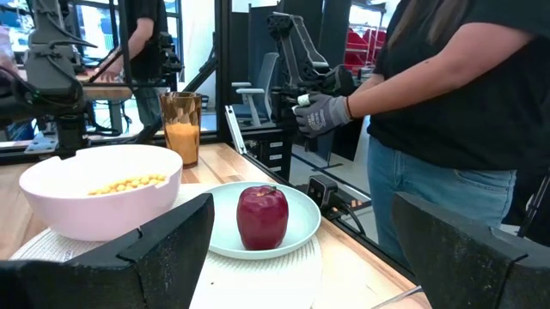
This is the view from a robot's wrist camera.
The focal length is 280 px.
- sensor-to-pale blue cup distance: pale blue cup not found
